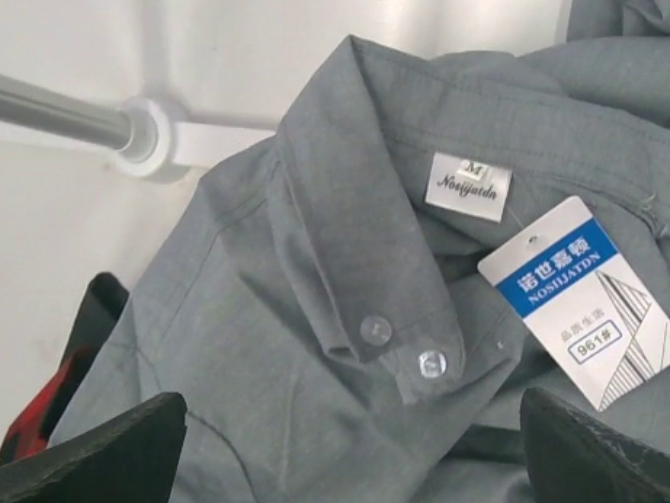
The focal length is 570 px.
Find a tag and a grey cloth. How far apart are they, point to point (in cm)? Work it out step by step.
Tag: at (580, 297), depth ~ 24.1 cm
Grey cloth: at (348, 468), depth ~ 25.6 cm
Difference across the image ~ 12.7 cm
Depth difference = 25.6 - 24.1 = 1.5 cm
Distance = sqrt(difference across the image**2 + depth difference**2) = sqrt(12.7**2 + 1.5**2) = 12.8 cm
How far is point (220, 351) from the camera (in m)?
0.25
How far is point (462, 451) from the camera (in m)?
0.29
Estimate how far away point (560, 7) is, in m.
0.32
